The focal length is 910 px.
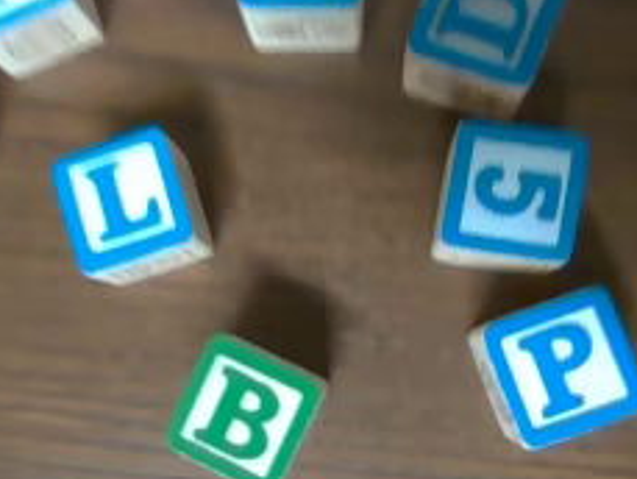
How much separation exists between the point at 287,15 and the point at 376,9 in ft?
0.12

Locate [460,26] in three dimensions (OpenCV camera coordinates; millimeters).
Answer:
(33, -50, 223)

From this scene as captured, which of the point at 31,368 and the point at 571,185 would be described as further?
the point at 31,368

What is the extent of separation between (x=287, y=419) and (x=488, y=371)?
5.0cm

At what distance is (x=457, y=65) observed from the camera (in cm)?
22.1

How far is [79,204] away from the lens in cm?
22.2

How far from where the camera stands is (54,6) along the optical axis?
23.1 cm

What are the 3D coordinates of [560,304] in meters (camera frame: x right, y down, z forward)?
(0.055, 0.015, 0.213)

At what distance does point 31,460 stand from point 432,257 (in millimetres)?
124

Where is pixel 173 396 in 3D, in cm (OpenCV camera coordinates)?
(-4.0, 4.3, 24.4)

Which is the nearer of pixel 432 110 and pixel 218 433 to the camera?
pixel 218 433

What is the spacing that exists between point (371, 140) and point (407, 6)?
0.04 meters

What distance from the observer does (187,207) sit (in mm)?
221

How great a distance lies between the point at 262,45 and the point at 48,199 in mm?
74

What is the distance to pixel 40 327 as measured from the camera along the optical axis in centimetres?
24.9

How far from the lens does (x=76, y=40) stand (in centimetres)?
25.2

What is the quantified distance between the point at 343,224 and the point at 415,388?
0.05 m

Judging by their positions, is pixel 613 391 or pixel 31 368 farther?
pixel 31 368

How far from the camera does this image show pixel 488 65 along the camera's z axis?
22.1 centimetres

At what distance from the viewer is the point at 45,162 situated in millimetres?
255

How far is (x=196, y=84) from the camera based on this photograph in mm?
256
